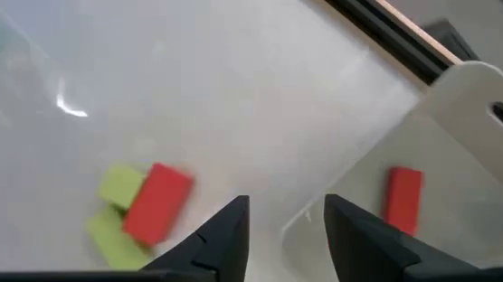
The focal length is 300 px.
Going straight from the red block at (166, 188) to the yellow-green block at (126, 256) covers 67 millimeters.
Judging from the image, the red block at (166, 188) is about 61 millimeters long.
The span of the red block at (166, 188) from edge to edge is 35 millimeters.
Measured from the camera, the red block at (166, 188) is 233 millimeters away.
